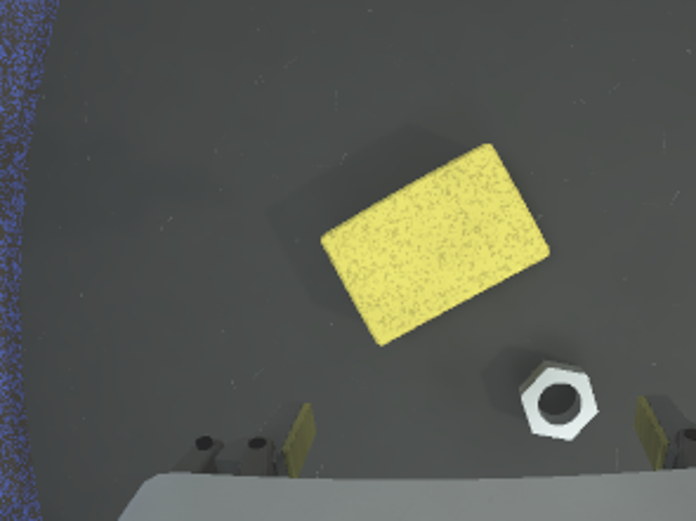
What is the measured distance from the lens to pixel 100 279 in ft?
1.21

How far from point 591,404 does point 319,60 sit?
257 mm

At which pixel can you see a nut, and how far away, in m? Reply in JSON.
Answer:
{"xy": [567, 418], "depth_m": 0.281}

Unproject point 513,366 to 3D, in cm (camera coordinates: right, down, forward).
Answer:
(9.4, 6.0, 30.0)

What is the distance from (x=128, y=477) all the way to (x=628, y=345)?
358 millimetres

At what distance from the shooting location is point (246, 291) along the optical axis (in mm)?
340

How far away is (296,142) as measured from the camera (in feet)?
1.08

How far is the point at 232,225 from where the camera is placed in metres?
0.34

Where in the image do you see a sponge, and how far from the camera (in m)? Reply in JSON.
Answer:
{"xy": [435, 243], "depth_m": 0.270}

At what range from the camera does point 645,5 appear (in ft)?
0.91

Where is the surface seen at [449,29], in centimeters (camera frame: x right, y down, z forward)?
(5.4, -13.9, 30.7)

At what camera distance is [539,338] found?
296mm

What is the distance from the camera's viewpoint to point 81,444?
0.38 m

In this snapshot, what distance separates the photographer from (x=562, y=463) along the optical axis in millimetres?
292
